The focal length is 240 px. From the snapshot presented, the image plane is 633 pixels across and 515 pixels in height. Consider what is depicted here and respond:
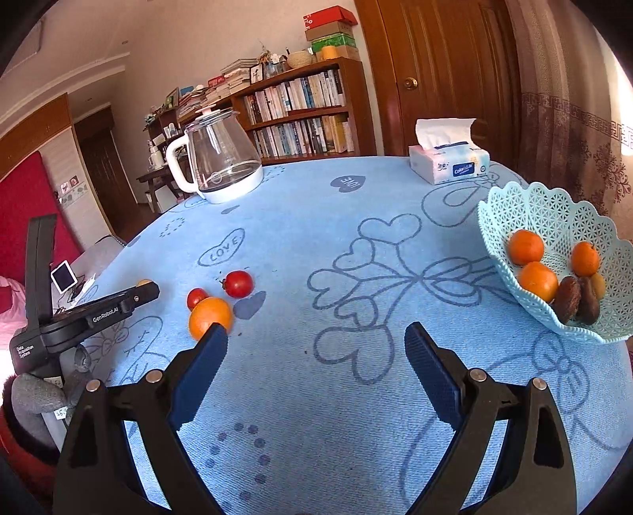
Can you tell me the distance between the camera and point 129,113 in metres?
2.582

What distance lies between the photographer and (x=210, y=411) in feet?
0.479

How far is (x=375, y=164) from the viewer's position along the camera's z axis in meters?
0.460

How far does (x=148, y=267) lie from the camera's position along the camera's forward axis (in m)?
0.331

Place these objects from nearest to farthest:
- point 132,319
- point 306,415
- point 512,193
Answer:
point 306,415 → point 512,193 → point 132,319

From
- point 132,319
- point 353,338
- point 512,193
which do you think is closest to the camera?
point 353,338

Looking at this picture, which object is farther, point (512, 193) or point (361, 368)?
point (512, 193)

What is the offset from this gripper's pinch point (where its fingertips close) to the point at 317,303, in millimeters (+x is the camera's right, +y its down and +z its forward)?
(2, 2, 85)

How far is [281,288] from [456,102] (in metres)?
1.291

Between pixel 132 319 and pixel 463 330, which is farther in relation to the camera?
pixel 132 319

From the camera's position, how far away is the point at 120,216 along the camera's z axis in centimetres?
358.0

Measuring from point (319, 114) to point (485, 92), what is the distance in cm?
90.1

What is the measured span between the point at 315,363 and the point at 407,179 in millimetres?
339

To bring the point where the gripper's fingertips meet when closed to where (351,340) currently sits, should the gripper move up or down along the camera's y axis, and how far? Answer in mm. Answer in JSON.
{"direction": "down", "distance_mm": 25}

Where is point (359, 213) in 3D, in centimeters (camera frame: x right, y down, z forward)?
(6.1, -6.2, 31.7)

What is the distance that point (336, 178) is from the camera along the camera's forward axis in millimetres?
439

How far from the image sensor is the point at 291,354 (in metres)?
0.178

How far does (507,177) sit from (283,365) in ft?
1.540

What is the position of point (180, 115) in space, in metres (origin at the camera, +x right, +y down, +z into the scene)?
(-1.210, -1.298, 1.674)

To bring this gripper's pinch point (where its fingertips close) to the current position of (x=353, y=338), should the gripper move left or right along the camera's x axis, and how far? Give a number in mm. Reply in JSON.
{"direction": "right", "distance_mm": 29}

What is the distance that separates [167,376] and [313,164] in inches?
20.86

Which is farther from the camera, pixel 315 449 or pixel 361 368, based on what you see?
pixel 361 368

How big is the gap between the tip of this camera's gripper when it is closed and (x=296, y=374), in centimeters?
5.9

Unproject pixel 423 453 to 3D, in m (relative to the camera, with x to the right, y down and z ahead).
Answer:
(0.064, 0.113, 0.097)

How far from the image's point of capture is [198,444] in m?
0.120

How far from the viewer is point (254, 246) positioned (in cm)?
31.0

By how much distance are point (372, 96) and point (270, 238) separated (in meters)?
1.247
